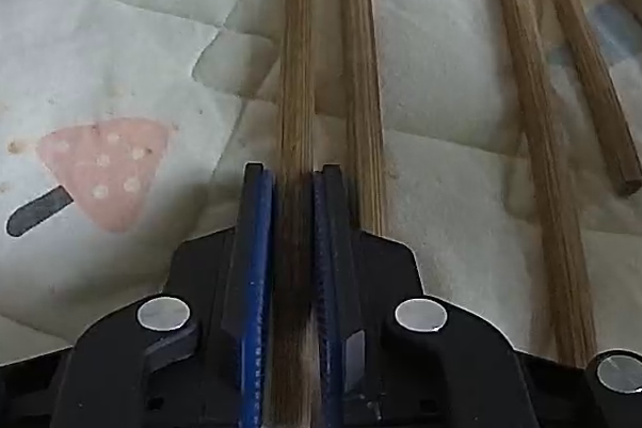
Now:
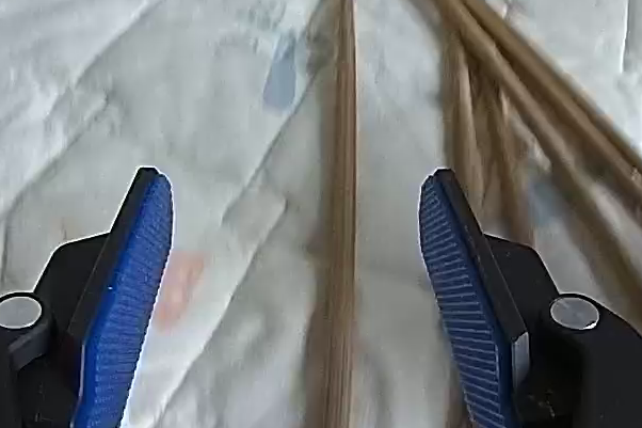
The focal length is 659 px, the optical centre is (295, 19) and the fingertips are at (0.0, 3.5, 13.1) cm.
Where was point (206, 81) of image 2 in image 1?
out of view
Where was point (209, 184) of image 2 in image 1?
[172, 27]
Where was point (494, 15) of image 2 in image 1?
out of view
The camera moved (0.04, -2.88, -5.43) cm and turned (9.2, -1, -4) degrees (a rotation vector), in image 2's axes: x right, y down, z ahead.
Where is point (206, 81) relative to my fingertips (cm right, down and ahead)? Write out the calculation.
In image 1: out of view, so can't triangulate
Depth ≈ 24.3 cm
Right of the camera = (x - centre x) × depth / focal length = (206 - 295) × 24.3 / 659 = -3.3 cm
Down from the camera = (y - centre y) × depth / focal length = (81 - 19) × 24.3 / 659 = 2.3 cm
From the fingertips = (right, down, depth) - fingertips = (-3.3, 2.3, 24.3) - (0.0, 3.5, 13.1) = (-3.3, -1.2, 11.2) cm
Between the fingers? no
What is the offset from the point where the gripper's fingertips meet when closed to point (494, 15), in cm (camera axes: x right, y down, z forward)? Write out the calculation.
In image 1: out of view, so can't triangulate
Depth ≈ 28.2 cm
Right of the camera ≈ 8.8 cm
Down from the camera ≈ -0.2 cm
From the fingertips = (right, down, depth) - fingertips = (8.8, -0.2, 28.2) - (0.0, 3.5, 13.1) = (8.8, -3.7, 15.1) cm
Between the fingers? no
